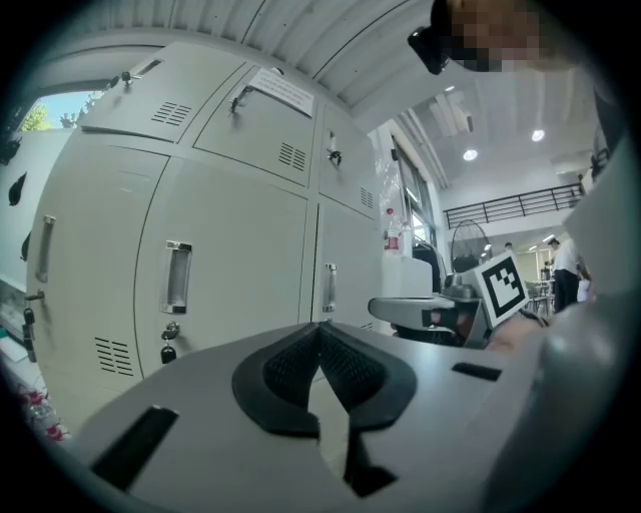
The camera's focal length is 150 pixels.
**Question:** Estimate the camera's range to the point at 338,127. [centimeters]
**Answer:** I'd say 46.3 centimeters.

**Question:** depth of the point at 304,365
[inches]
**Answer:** Roughly 3.4 inches from the viewpoint.

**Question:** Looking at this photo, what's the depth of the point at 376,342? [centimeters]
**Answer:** About 7.7 centimeters from the camera.

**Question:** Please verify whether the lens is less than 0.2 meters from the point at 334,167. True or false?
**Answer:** false

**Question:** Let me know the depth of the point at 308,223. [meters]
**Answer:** Estimated at 0.340 meters.

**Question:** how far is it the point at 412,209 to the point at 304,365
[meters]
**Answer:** 3.853 meters

